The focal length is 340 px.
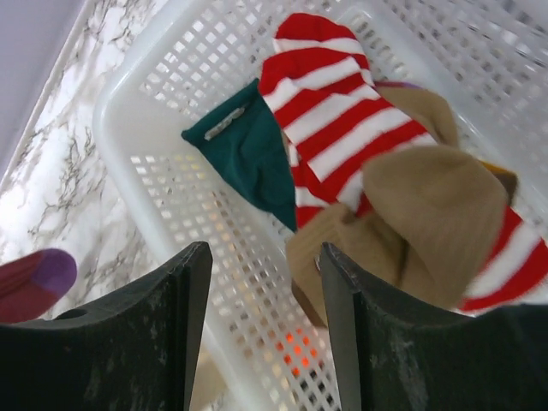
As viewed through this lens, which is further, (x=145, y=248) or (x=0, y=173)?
(x=0, y=173)

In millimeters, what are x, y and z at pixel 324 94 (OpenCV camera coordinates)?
(33, -79, 233)

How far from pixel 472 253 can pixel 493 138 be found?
13.8cm

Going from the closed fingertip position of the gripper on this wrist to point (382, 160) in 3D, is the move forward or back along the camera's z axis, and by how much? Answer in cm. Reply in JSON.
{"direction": "forward", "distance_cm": 3.7}

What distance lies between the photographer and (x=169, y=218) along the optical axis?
250 mm

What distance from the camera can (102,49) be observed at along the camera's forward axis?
398 mm

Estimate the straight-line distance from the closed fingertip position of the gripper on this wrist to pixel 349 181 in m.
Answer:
0.10

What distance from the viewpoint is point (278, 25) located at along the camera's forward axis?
26.9 centimetres

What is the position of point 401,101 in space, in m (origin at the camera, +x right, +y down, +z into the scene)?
(0.088, -0.075, 0.236)

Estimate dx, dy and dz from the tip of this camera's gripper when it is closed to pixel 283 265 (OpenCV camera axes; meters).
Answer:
(0.012, 0.031, 0.147)

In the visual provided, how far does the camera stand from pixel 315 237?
0.24 metres

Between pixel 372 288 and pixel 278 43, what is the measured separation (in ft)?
0.72

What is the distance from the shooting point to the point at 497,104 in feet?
0.74

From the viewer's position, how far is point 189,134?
0.30m

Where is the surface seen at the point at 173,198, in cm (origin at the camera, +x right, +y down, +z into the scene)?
(-8.1, -0.8, 26.4)

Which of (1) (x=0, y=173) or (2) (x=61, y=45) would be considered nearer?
(2) (x=61, y=45)

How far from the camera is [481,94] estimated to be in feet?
0.76

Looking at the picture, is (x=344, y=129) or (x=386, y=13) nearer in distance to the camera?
(x=344, y=129)

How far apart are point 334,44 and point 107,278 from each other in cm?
34.9

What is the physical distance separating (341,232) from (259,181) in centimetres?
10.8

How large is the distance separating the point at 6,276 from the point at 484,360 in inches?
13.71

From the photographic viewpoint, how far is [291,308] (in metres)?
0.28

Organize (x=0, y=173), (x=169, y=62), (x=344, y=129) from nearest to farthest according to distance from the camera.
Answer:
(x=344, y=129)
(x=169, y=62)
(x=0, y=173)

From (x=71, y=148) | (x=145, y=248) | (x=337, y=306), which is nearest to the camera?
(x=337, y=306)

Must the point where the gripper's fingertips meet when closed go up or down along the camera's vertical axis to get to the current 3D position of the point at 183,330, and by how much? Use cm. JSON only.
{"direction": "down", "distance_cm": 1.9}

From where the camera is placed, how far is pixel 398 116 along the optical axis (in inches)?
8.89

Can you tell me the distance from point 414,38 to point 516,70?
0.274 ft
